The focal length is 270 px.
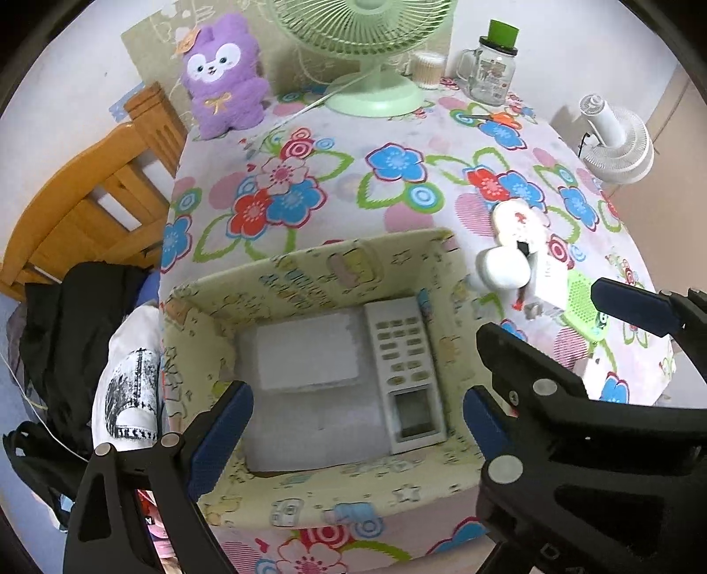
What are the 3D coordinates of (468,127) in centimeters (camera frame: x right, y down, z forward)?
(18.1, -29.1, 33.8)

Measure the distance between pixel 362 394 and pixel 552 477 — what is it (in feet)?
0.628

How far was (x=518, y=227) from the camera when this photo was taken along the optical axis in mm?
263

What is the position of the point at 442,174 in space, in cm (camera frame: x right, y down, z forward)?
(10.9, -16.9, 30.1)

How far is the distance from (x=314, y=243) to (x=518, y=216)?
24.1cm

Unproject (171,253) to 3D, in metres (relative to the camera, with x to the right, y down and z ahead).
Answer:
(-0.235, -0.070, 0.282)

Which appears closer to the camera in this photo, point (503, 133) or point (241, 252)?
point (241, 252)

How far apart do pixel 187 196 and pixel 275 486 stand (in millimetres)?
377

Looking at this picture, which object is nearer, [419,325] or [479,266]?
[419,325]

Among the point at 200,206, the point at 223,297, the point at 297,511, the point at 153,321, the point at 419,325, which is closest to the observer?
the point at 297,511

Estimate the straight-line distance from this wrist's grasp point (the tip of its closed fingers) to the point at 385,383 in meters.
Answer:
0.075

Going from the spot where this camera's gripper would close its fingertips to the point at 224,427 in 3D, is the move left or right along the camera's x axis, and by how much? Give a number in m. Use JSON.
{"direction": "left", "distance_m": 0.047}

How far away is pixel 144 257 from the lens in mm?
622

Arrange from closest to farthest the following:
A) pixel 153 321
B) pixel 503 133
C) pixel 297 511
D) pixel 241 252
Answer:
pixel 297 511 < pixel 241 252 < pixel 503 133 < pixel 153 321

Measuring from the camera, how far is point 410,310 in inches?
8.53

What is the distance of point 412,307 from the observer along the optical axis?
218 millimetres

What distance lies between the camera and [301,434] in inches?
8.19

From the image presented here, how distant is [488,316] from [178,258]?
1.169ft

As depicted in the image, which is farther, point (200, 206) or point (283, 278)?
point (200, 206)

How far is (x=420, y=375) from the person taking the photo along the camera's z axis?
201 mm

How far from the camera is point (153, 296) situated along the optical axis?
0.567 metres

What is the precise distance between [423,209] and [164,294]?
31.9 centimetres

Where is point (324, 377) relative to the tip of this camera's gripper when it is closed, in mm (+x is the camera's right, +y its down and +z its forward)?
(-22, 15, 60)

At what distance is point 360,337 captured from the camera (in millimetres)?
209

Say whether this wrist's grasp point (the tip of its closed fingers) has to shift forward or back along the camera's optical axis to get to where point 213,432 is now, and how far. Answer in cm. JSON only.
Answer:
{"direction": "back", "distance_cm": 5.6}

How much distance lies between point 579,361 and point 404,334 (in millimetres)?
204

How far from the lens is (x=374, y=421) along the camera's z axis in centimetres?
21.1
